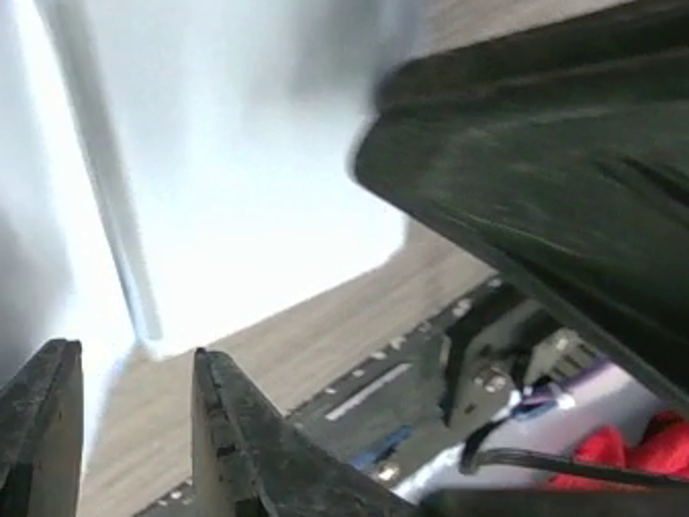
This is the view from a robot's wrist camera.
which nearer the surface at (334,27) or the surface at (567,344): the surface at (334,27)
d(the surface at (129,23), the surface at (567,503)): 10.5 cm
the surface at (428,252) range from camera: 29.1 cm
camera depth of the surface at (553,193): 13.6 cm
